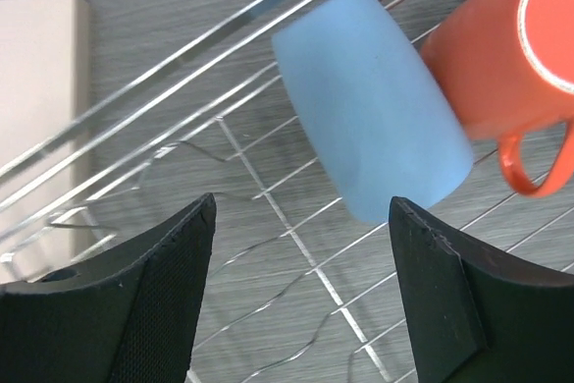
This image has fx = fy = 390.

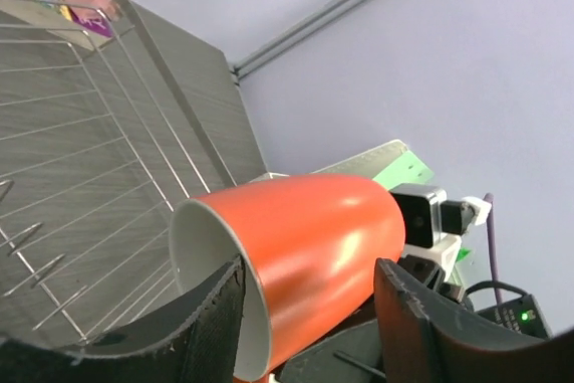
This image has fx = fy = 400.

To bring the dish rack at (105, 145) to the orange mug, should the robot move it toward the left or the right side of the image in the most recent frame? right
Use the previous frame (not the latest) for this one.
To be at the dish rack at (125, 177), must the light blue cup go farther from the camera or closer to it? farther
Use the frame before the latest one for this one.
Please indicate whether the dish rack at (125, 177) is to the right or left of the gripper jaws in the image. left
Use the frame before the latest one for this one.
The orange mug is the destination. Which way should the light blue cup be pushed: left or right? right
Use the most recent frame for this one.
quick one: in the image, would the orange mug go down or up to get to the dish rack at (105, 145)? up
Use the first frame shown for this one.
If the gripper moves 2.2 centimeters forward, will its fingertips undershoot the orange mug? Yep
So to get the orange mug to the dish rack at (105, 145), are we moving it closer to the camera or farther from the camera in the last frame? farther
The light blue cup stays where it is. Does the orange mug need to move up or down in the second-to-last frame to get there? down
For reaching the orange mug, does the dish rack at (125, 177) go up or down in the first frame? up
